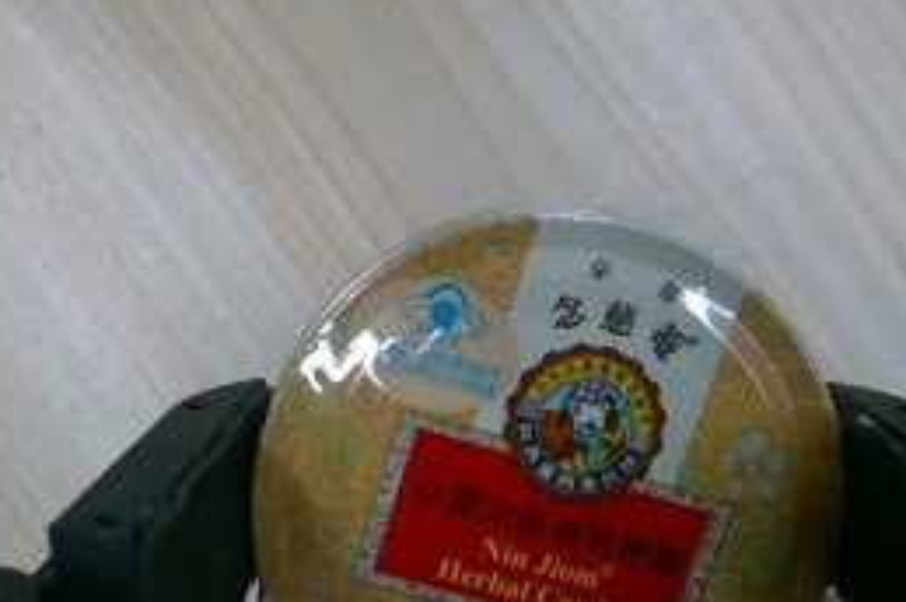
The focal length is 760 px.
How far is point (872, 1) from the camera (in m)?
0.134
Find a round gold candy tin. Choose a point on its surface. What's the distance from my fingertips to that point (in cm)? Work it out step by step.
Where the fingertips would meet: pixel (534, 425), depth ~ 11.2 cm
Round gold candy tin: pixel (550, 467), depth ~ 7.7 cm
Forward = object depth - fingertip depth = 7.7 - 11.2 = -3.5 cm
Right of the fingertips ~ -0.1 cm
Down from the fingertips ~ 0.2 cm
Distance = sqrt(forward**2 + right**2 + down**2) = sqrt((-3.5)**2 + (-0.1)**2 + 0.2**2) = 3.5 cm
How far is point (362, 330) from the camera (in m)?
0.074
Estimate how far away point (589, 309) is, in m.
0.075
